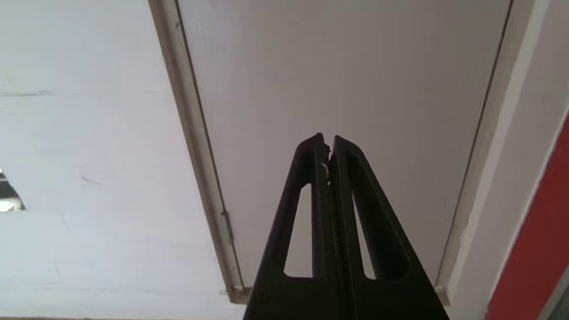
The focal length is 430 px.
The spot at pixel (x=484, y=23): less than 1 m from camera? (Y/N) Y.
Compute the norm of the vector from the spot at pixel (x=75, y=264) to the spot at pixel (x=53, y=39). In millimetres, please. The distance is about 628 mm.
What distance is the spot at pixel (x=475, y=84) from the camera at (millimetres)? About 709 mm from the camera.
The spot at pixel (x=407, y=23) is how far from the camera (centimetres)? 65.4 cm or so.
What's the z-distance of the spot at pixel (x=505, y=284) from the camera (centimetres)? 94.1 cm or so.
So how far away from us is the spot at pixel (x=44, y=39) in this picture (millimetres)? 683 mm, roughly.
